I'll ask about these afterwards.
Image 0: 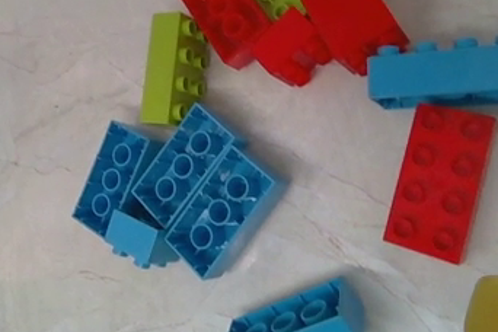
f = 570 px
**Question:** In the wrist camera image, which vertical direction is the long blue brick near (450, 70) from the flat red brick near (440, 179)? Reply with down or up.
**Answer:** Up

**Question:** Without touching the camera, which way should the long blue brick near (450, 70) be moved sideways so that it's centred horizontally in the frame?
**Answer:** Left

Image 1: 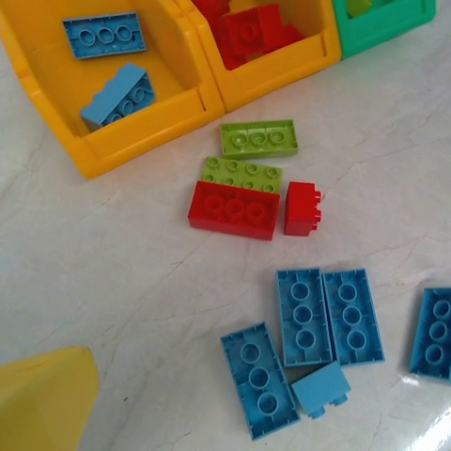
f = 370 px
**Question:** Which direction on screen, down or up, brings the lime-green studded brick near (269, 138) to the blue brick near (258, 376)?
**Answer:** Down

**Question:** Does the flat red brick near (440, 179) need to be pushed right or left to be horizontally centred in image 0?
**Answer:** Left

